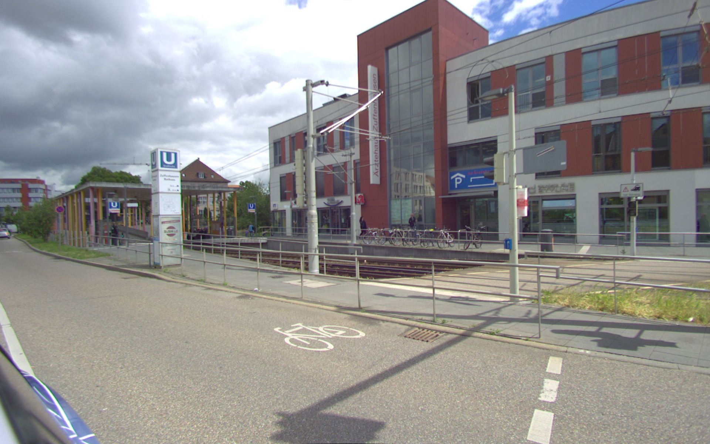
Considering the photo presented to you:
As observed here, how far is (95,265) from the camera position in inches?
591

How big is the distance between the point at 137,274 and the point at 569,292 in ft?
40.3

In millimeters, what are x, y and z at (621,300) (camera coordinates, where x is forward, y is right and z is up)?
(6277, 4619, -1322)

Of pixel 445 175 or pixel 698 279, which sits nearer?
pixel 698 279

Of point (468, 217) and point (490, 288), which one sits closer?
point (490, 288)

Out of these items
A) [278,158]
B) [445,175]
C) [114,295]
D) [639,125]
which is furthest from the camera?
[278,158]

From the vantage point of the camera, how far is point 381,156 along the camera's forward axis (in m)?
28.8

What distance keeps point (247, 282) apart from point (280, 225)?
104ft

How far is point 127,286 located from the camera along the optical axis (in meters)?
9.88

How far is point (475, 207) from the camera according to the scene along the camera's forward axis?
83.7 ft

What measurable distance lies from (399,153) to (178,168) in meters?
18.2

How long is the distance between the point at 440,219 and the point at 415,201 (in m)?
2.54

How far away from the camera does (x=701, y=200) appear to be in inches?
714

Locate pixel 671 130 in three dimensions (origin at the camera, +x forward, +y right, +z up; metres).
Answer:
(18.50, 16.16, 4.40)

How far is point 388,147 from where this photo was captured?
28.6 meters

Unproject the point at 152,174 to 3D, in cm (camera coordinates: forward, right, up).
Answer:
(1279, -683, 155)

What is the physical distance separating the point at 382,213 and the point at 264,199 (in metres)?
37.9

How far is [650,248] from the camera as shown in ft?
58.9

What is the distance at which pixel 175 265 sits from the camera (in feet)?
42.2

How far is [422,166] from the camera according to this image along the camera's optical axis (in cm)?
2645

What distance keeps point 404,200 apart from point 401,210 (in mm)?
801

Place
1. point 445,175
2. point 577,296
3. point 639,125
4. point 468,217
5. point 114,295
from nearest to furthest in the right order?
point 577,296 < point 114,295 < point 639,125 < point 445,175 < point 468,217

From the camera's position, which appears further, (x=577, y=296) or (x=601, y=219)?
(x=601, y=219)
